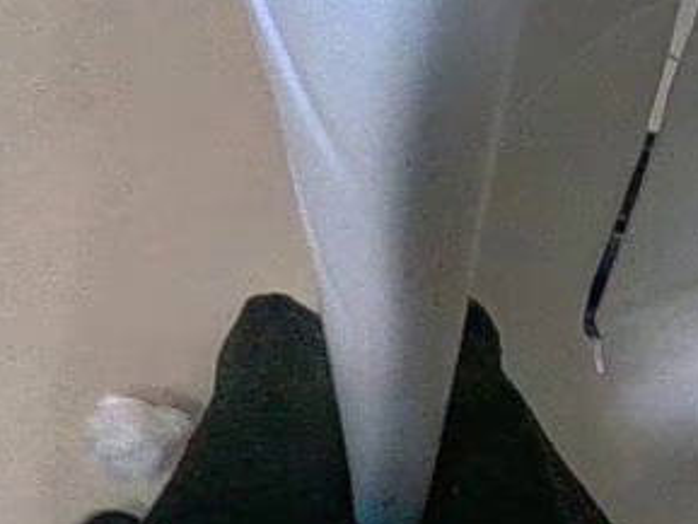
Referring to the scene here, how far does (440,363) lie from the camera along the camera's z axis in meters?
0.063

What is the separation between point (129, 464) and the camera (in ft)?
2.071

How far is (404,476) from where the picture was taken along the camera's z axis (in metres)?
0.064

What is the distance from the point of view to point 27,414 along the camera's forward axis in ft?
2.198

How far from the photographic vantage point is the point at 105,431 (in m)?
0.636

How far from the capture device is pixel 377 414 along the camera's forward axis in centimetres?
6.3

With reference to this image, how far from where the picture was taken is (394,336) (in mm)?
61

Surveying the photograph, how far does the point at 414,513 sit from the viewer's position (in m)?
0.065
